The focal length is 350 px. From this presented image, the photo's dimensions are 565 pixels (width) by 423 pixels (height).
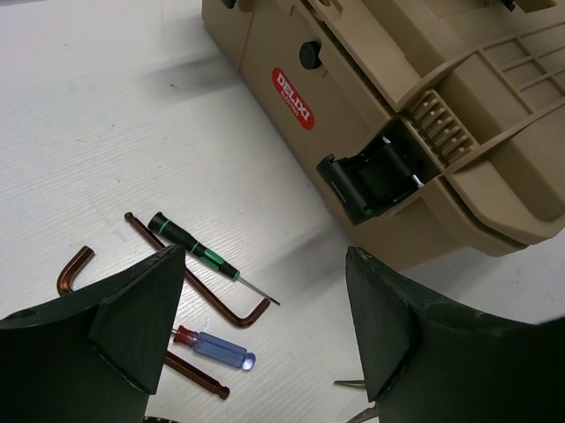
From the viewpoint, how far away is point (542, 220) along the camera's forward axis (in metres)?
0.21

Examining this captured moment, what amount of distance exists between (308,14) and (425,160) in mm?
147

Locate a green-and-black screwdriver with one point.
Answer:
(186,241)

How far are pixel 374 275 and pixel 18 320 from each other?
0.296 feet

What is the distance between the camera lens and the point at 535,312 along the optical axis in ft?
1.41

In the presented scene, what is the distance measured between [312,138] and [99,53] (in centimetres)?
27.3

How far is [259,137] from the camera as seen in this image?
0.42 meters

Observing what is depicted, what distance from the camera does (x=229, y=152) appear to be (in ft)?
1.31

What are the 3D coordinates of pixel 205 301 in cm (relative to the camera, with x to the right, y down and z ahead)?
(-6.6, 8.2, 32.5)

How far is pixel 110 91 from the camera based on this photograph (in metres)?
0.39

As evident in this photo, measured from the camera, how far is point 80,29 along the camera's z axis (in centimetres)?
41.2

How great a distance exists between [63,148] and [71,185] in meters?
0.04

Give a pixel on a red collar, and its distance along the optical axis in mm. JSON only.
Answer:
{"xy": [184, 336], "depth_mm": 297}

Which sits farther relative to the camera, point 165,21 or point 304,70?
point 165,21

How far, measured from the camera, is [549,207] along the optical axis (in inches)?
8.03

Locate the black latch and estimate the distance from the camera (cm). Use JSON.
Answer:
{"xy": [366, 181], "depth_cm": 24.5}

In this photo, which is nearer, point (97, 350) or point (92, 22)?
point (97, 350)

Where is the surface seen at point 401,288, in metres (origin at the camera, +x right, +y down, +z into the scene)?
(0.034, 0.020, 0.094)

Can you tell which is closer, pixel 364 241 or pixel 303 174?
pixel 364 241

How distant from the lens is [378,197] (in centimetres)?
24.2
